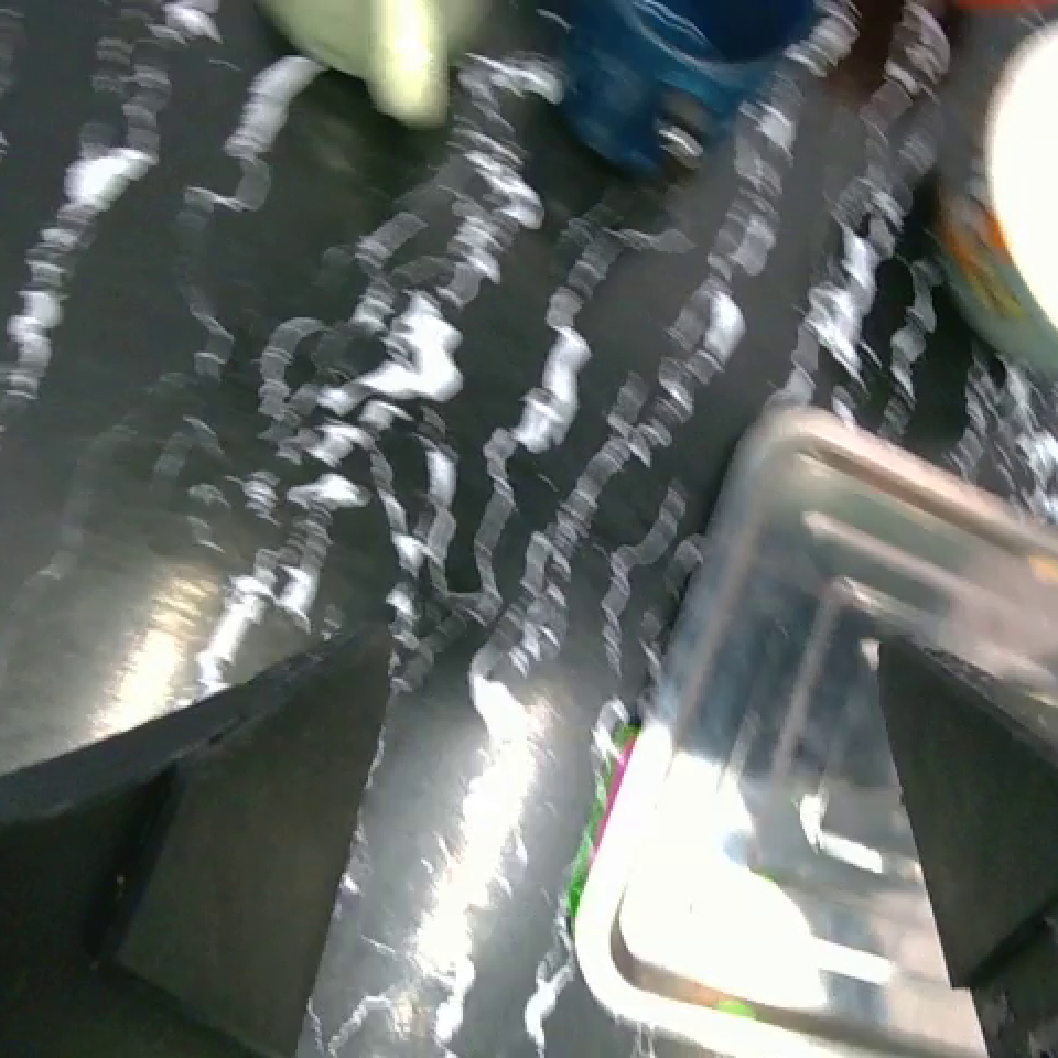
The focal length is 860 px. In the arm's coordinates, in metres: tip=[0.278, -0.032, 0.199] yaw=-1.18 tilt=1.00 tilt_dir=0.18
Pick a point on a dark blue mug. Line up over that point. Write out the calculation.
Dark blue mug: pixel (664, 71)
Spot straight below the gripper: (480, 632)
Gap right in the picture ≈ 0.045 m
Gap up in the picture ≈ 0.192 m
Picture right, in the arm's axes = (cos(yaw), sin(yaw)) = (cos(-1.18), sin(-1.18)) = (0.381, -0.925)
Picture up, in the arm's axes = (-sin(yaw), cos(yaw)) = (0.925, 0.381)
Move = gap right × picture right + gap up × picture up = 0.045 × (0.381, -0.925) + 0.192 × (0.925, 0.381) = (0.195, 0.032) m
New position = tip + move = (0.278, -0.032) + (0.195, 0.032) = (0.473, 0.000) m
Length of the move = √(0.195² + 0.032²) = 0.198 m
Already lined up (within 0.02 m)? 0.198 ≥ 0.02, so no
